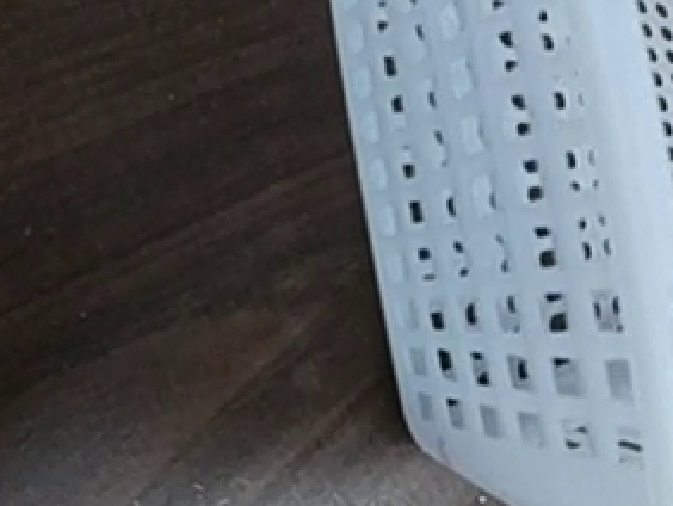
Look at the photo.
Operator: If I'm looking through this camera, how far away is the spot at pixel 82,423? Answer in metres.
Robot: The spot at pixel 82,423 sits about 0.153 metres away.
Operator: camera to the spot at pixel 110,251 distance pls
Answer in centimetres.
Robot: It's roughly 16.1 centimetres from the lens.
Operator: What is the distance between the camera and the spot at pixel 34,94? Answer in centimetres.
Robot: It's about 15.5 centimetres away.
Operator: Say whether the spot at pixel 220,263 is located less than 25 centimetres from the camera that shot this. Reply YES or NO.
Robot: YES.
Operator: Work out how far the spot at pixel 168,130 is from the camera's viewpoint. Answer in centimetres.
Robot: Depth: 17.1 centimetres.
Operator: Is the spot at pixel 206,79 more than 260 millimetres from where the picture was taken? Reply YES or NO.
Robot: NO.
